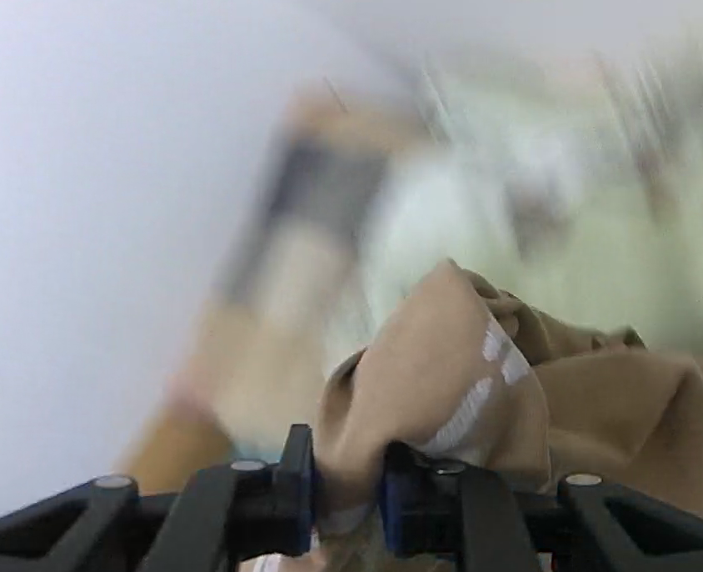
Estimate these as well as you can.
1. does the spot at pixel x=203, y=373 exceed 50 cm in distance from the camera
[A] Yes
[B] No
[A] Yes
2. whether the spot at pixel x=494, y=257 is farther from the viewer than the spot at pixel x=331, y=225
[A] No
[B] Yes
[A] No
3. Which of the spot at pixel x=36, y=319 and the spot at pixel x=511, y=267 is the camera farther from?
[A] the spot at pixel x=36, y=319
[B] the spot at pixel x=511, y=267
[A] the spot at pixel x=36, y=319
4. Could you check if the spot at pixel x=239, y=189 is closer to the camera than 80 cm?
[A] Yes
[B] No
[B] No
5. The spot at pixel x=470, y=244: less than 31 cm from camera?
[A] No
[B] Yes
[A] No
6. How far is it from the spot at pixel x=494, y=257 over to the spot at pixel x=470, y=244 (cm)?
2 cm
